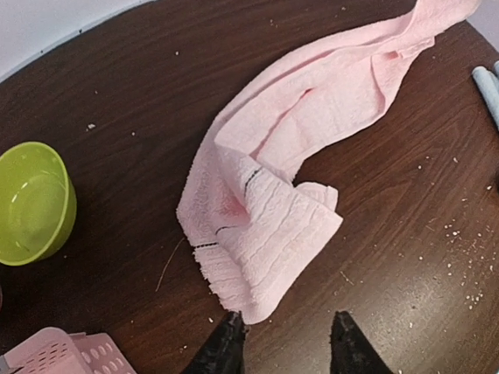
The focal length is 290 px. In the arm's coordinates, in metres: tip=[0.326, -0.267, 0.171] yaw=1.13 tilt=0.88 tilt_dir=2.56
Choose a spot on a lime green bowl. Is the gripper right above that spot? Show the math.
Lime green bowl: pixel (31, 204)
Going straight down, the gripper lands at: (259, 313)
Gap right in the image ≈ -0.233 m
Gap up in the image ≈ 0.072 m
Image right, in the arm's axes = (cos(yaw), sin(yaw)) = (cos(1.13), sin(1.13)) = (0.427, 0.904)
Image up, in the arm's axes = (-sin(yaw), cos(yaw)) = (-0.904, 0.427)
Move = gap right · image right + gap up · image up = -0.233 · (0.427, 0.904) + 0.072 · (-0.904, 0.427) = (-0.165, -0.180) m
New position = tip + move = (0.326, -0.267) + (-0.165, -0.180) = (0.161, -0.447) m
Distance to move = √((-0.165)² + (-0.180)²) = 0.244 m
Lined up (within 0.02 m)? 0.244 ≥ 0.02, so no
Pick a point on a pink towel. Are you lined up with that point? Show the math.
Pink towel: pixel (294, 138)
Going straight down, the gripper lands at: (259, 313)
Gap right in the image ≈ 0.032 m
Gap up in the image ≈ 0.164 m
Image right, in the arm's axes = (cos(yaw), sin(yaw)) = (cos(1.13), sin(1.13)) = (0.427, 0.904)
Image up, in the arm's axes = (-sin(yaw), cos(yaw)) = (-0.904, 0.427)
Move = gap right · image right + gap up · image up = 0.032 · (0.427, 0.904) + 0.164 · (-0.904, 0.427) = (-0.135, 0.099) m
New position = tip + move = (0.326, -0.267) + (-0.135, 0.099) = (0.191, -0.168) m
Distance to move = √((-0.135)² + 0.099²) = 0.167 m
Lined up (within 0.02 m)? 0.167 ≥ 0.02, so no
